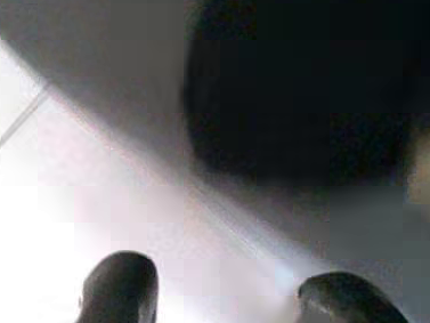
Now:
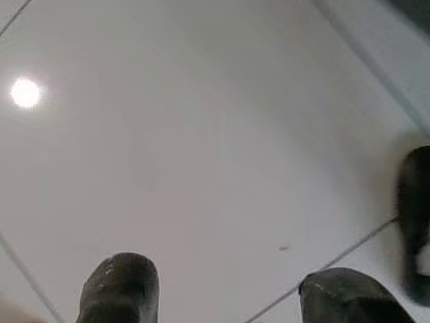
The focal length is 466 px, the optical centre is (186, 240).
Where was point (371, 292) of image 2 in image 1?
on the gripper
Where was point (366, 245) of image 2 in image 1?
out of view
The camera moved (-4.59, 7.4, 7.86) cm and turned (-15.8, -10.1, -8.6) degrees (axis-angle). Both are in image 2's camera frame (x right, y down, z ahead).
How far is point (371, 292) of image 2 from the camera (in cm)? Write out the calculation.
Match in image 1: it moves with the camera, so can't triangulate
Depth ≈ 8.1 cm
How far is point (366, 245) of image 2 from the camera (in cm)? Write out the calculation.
Match in image 1: out of view, so can't triangulate
Depth ≈ 60.9 cm
